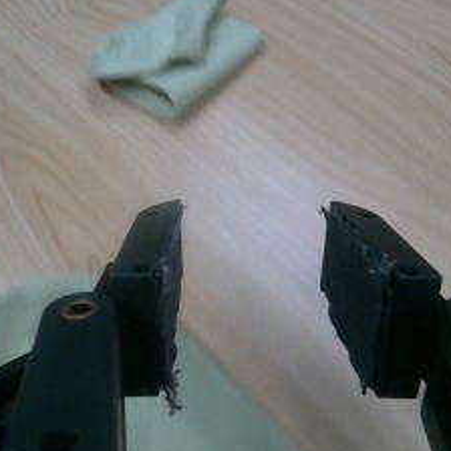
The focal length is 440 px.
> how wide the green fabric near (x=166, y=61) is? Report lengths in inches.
around 3.0 in
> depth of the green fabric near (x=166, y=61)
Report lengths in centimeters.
around 22.9 cm
